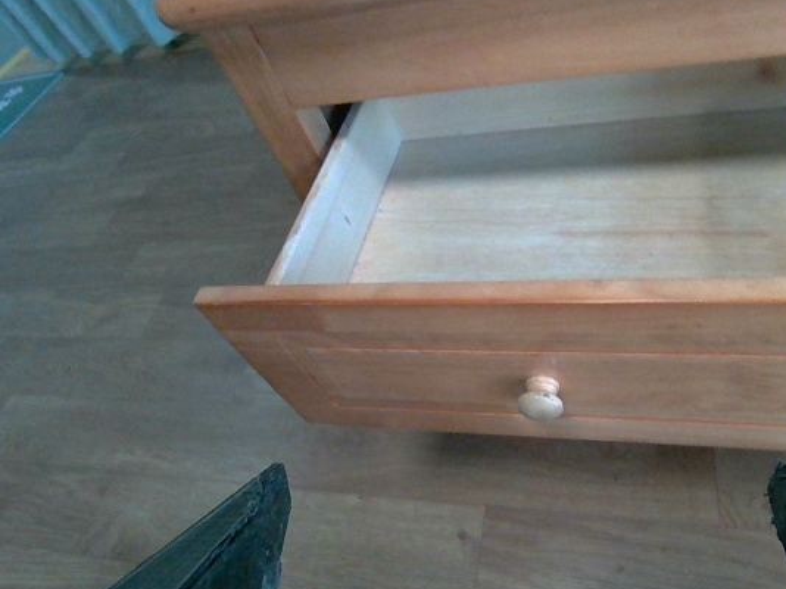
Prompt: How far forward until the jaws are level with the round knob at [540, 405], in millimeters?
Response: about 186 millimeters

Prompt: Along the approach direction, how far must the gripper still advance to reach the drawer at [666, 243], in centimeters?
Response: about 32.4 centimeters

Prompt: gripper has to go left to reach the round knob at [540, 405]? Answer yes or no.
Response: no

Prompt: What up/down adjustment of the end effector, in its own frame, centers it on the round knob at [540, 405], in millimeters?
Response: down by 118 millimeters

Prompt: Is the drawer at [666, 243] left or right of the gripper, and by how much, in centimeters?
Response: right by 13.0 centimeters

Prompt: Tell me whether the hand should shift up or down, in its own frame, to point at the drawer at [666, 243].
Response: down

